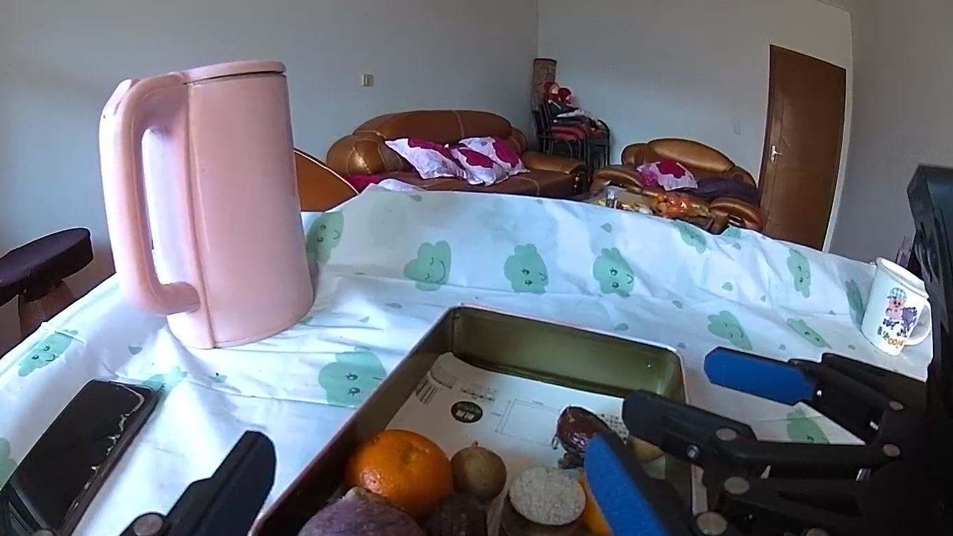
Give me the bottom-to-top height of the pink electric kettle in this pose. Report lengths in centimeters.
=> 19.6 cm.
